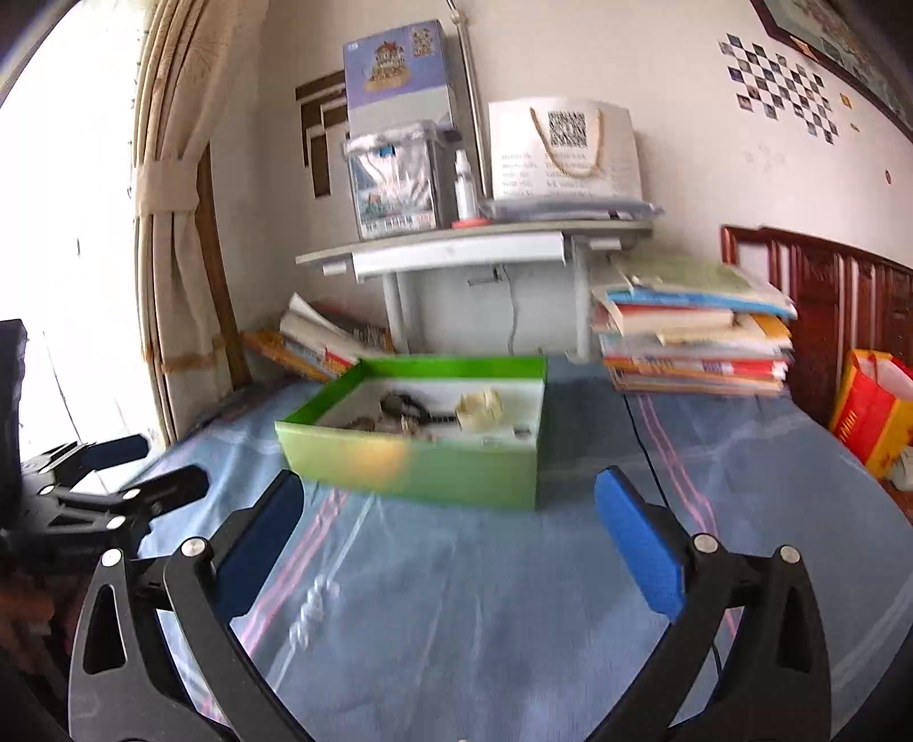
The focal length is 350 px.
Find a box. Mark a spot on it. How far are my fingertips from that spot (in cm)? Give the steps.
Where the fingertips would meet: pixel (454, 468), depth: about 12.9 cm
Box: pixel (461, 467), depth: about 29.1 cm
Ahead = object depth - fingertip depth = 29.1 - 12.9 = 16.2 cm
Right of the fingertips: about 0.7 cm
Down from the fingertips: about 4.5 cm
Distance = sqrt(ahead^2 + right^2 + down^2) = sqrt(16.2^2 + 0.7^2 + 4.5^2) = 16.8 cm
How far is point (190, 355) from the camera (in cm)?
47.2
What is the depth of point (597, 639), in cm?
16.5
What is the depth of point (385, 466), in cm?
31.6
